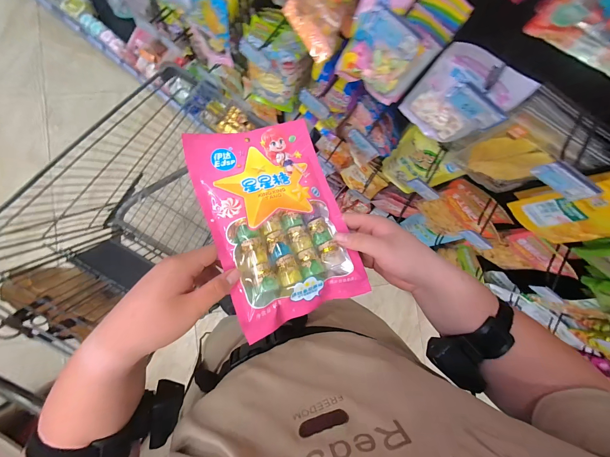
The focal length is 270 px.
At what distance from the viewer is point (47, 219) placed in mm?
739

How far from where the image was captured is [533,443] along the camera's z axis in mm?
193

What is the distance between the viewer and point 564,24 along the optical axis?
352 millimetres

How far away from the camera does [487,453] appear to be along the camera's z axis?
0.183 metres

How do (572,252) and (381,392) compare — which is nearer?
(381,392)

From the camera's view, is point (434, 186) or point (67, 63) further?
point (67, 63)

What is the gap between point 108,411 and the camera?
0.251 m

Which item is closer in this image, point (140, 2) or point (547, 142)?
point (547, 142)

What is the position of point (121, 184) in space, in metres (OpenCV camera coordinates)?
(-0.609, -0.147, 0.908)

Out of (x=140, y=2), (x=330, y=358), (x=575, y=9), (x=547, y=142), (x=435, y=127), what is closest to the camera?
(x=330, y=358)

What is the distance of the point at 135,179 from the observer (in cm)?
95.5

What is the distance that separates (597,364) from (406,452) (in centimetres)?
142.5

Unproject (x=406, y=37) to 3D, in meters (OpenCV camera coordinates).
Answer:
(0.142, -0.267, 0.383)

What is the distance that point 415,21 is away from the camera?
1.440ft

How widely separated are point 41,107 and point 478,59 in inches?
72.25

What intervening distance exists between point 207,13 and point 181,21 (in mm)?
348

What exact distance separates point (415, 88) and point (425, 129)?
100 mm

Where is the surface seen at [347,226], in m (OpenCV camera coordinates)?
(0.056, -0.003, 0.365)

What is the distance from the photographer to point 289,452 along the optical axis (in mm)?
224

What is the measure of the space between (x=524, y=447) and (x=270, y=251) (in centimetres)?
26.4

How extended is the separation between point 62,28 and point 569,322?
262.0cm

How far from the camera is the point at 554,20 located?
0.354 metres

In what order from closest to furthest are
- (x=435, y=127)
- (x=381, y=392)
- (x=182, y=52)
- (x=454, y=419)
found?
(x=454, y=419), (x=381, y=392), (x=435, y=127), (x=182, y=52)
